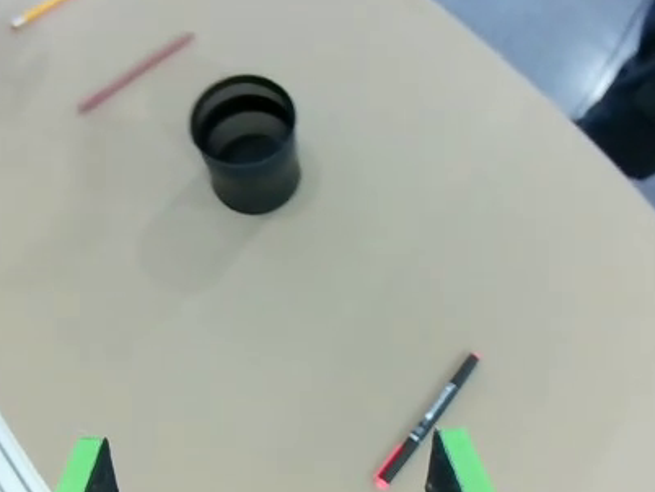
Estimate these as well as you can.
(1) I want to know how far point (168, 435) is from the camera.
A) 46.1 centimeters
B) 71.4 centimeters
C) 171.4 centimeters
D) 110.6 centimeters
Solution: A)
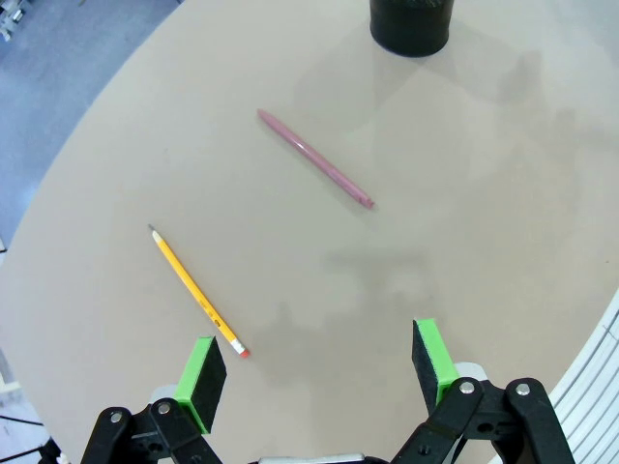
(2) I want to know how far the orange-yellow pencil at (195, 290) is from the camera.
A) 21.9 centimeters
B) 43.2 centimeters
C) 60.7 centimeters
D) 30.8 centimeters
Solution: D)
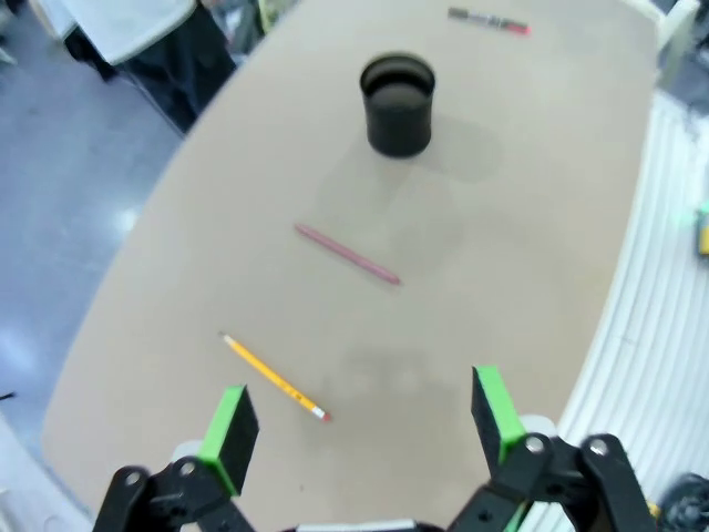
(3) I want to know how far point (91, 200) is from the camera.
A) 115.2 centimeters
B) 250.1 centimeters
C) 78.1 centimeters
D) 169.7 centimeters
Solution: D)
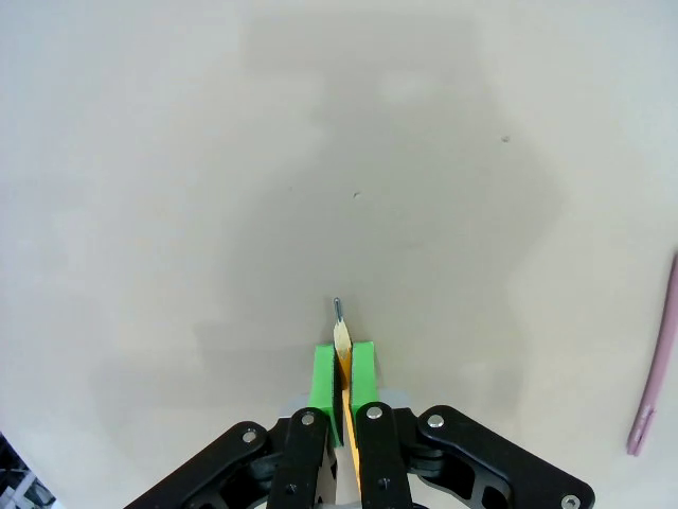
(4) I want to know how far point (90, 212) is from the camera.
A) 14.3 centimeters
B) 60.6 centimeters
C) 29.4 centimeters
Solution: A)
